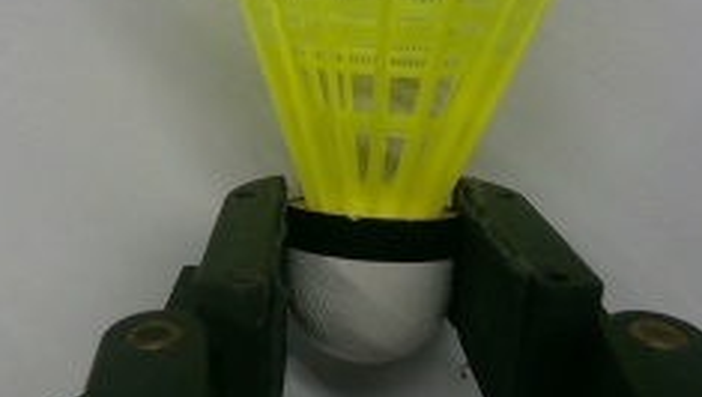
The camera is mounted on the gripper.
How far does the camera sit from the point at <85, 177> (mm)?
111 millimeters
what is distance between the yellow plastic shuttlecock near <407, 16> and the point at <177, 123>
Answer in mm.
59 millimeters
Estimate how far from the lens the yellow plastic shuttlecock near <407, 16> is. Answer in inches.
2.8 inches
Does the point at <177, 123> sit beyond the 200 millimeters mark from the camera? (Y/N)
N
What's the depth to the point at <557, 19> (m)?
0.131 meters
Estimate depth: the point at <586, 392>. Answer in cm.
7.4 centimeters
